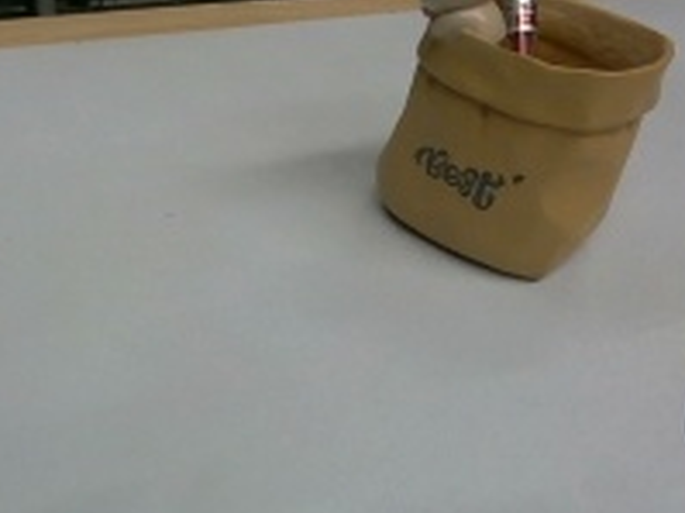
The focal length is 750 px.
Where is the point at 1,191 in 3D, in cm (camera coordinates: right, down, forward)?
(-13.2, -2.5, 27.5)

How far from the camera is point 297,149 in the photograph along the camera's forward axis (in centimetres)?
33.0

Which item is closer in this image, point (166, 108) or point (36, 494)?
point (36, 494)

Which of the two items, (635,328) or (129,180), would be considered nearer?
(635,328)

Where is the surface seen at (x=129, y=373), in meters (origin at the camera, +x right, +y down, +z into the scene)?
(-0.062, 0.034, 0.212)

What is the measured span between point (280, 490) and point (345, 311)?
7.3cm

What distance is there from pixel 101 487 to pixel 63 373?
41 millimetres

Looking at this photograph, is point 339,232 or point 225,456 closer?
point 225,456

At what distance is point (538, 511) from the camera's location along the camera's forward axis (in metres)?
0.196

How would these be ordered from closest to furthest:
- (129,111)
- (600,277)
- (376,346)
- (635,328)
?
(376,346)
(635,328)
(600,277)
(129,111)

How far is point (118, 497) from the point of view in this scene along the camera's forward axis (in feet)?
0.588

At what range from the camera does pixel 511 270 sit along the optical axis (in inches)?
10.52

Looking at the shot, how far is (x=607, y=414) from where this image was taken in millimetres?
226

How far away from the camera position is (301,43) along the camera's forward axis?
43.1 centimetres

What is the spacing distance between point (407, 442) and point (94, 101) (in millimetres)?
228

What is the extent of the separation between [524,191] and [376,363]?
7.4 centimetres

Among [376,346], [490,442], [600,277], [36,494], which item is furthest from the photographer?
[600,277]

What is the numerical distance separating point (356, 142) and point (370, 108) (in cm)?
3.9

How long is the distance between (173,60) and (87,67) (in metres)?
0.045

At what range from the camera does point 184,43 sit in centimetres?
41.3

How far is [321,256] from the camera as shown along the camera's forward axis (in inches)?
10.59

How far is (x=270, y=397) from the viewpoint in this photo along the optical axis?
8.36 inches

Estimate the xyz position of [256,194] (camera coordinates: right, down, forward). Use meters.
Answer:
(-0.035, -0.025, 0.297)
